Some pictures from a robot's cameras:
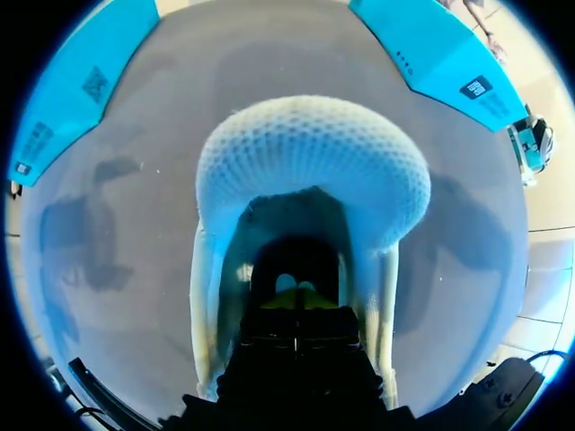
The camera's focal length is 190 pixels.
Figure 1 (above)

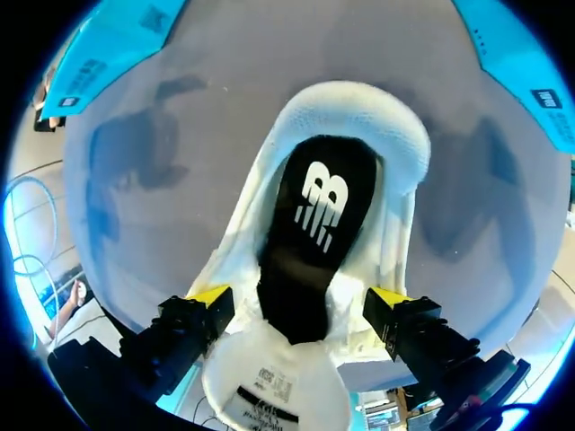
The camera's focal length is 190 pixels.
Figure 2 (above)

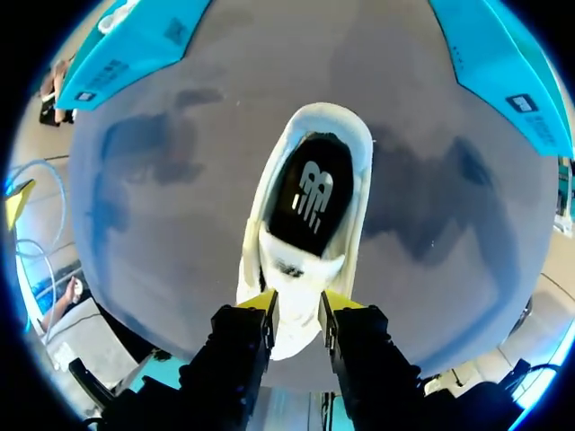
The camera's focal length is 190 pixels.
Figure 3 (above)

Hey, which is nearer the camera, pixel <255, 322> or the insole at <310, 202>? Pixel <255, 322>
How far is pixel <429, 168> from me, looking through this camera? 18.4 cm
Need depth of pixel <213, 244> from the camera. 22.7 cm
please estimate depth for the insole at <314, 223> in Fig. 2 12.4 cm
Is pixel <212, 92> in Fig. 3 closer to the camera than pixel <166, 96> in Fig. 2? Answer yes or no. No
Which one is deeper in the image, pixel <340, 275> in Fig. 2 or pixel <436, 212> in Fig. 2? Pixel <436, 212> in Fig. 2
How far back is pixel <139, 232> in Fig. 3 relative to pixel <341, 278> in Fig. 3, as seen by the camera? 12.2 cm
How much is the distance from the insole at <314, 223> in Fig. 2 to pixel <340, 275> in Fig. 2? 4.1 cm
